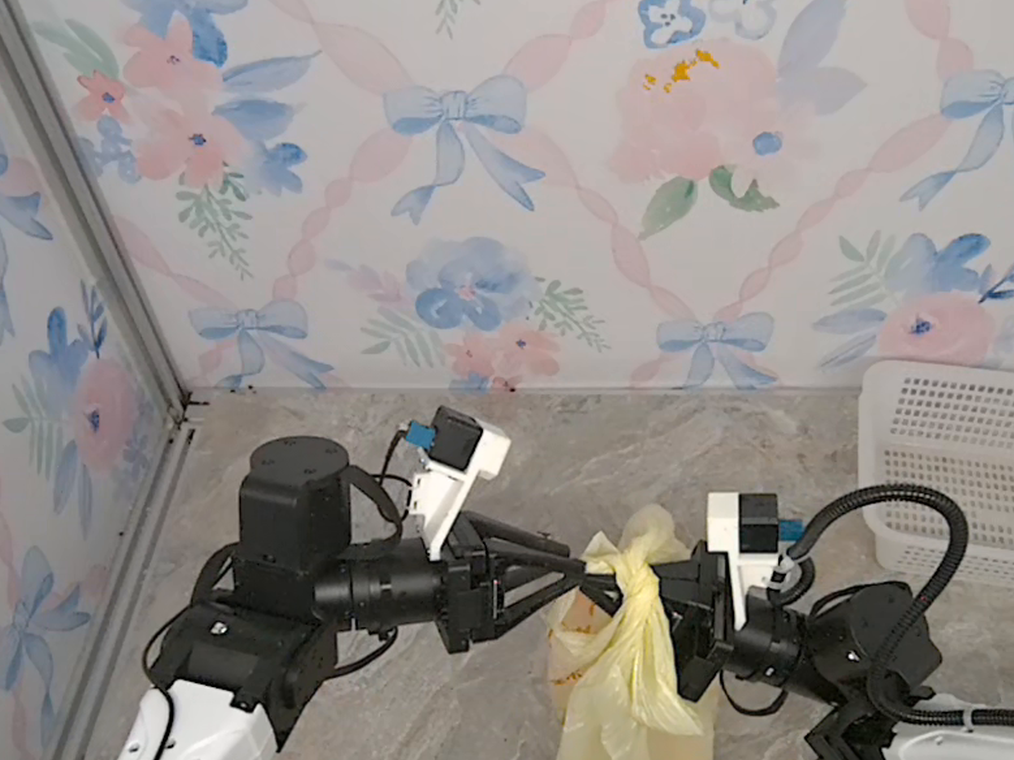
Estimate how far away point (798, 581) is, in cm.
68.5
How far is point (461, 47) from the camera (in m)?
0.934
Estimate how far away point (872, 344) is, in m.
1.225
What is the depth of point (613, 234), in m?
1.102
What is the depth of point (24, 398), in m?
0.959
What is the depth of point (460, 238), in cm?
110.5
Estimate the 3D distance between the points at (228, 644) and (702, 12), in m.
0.728
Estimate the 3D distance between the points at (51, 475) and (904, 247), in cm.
96.1
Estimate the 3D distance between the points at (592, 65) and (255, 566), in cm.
63.2
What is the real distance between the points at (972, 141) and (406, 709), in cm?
82.2
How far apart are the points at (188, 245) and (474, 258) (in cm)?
32.3
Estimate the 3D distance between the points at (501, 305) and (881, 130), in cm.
46.4
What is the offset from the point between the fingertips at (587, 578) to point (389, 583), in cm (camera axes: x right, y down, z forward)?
-12.5, -0.2, -6.8
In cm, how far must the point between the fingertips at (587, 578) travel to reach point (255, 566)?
22.6
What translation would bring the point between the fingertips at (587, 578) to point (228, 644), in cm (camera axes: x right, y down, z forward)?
-19.9, 2.5, -14.5
